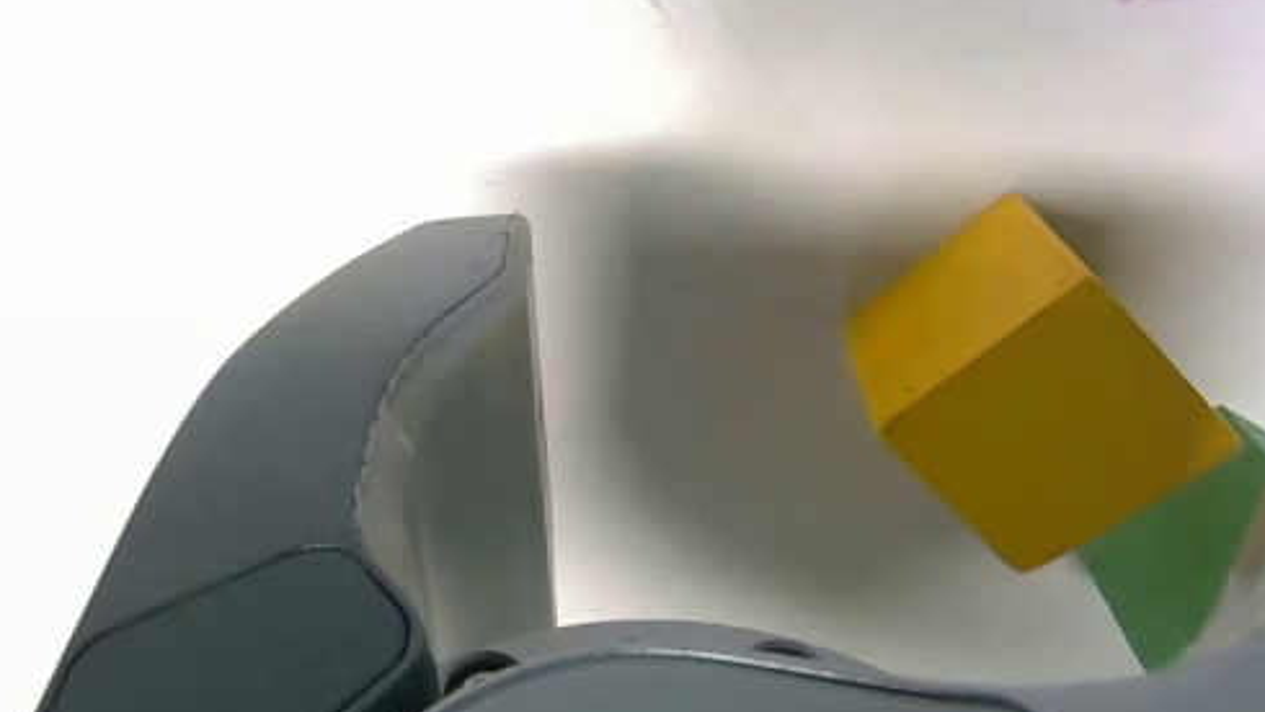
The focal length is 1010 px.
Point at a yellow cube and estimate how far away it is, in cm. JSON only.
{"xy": [1031, 385], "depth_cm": 15.3}
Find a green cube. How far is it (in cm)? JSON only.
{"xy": [1175, 563], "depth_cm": 18.4}
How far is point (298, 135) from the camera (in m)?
0.196
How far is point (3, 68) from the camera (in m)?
0.198
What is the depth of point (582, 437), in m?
0.216
